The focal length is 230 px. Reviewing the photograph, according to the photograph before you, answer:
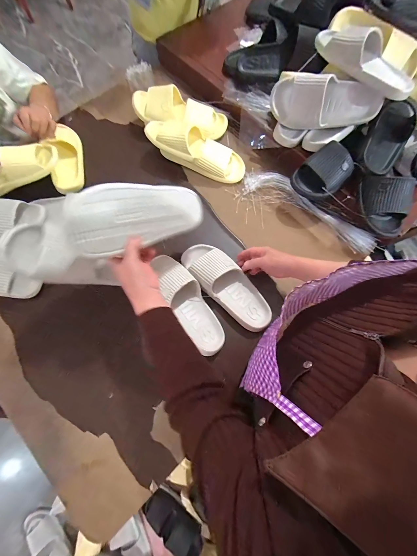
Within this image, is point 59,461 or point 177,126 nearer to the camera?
point 59,461

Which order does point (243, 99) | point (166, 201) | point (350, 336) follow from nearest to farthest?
point (350, 336)
point (166, 201)
point (243, 99)

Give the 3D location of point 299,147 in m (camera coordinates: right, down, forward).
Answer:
(0.255, -0.366, 0.633)

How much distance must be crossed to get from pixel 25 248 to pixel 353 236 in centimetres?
76.9

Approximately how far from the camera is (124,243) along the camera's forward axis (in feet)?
1.275

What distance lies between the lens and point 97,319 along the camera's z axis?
55.7cm

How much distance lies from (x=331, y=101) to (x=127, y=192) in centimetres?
56.4

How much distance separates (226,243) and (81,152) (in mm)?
529

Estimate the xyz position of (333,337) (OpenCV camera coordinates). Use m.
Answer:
(0.131, 0.062, 0.238)

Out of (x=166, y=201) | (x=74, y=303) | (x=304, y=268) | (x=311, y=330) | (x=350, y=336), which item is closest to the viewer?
(x=350, y=336)

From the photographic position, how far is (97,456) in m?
0.476

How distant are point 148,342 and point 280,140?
25.79 inches

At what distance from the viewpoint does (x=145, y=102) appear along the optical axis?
64.3 cm

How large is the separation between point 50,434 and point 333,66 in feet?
3.479

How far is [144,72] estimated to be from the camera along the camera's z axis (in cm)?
77.5

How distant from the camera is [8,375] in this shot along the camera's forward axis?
51.6 cm

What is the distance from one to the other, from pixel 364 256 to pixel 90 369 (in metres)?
0.761

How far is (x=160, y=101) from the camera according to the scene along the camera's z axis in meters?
0.649

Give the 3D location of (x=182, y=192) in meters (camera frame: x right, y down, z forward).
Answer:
(-0.056, -0.180, 0.477)

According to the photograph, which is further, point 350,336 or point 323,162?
point 323,162

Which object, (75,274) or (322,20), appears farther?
(322,20)

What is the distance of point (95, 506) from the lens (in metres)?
0.439

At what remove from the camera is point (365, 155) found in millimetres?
617
